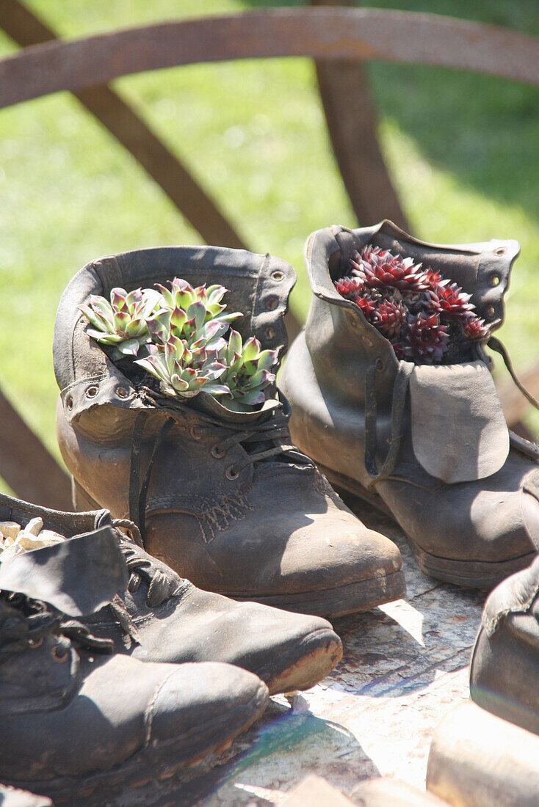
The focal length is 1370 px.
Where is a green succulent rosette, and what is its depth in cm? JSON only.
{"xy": [121, 319], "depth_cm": 84.5}
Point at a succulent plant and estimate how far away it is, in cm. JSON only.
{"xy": [183, 340], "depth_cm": 84.5}
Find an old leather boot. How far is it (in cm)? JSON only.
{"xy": [211, 453], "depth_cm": 84.4}
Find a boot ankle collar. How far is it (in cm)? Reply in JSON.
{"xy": [443, 258], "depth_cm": 93.5}
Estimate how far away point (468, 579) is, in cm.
85.4
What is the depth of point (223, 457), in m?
0.844
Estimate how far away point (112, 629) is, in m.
0.720
